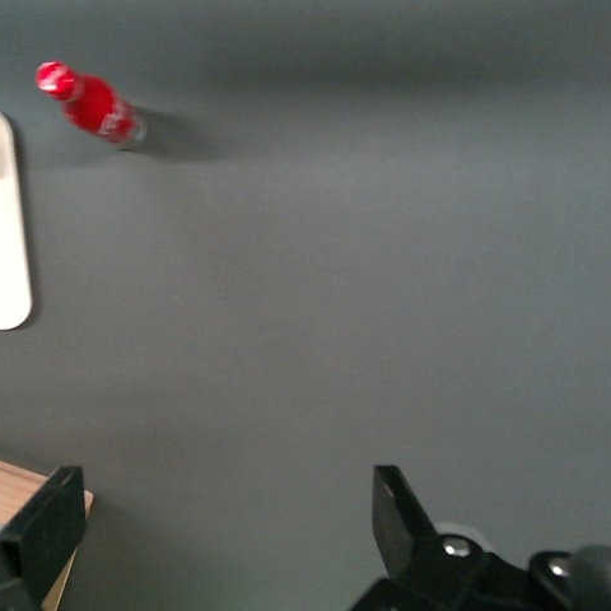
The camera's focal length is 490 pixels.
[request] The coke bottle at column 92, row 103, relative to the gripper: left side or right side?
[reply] Hmm, left.
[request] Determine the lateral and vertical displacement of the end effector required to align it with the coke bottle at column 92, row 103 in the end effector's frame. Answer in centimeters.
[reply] It's 14.1 centimeters left and 20.0 centimeters up.
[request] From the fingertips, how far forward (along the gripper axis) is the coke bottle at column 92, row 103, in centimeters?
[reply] The coke bottle at column 92, row 103: 32.2 centimeters.
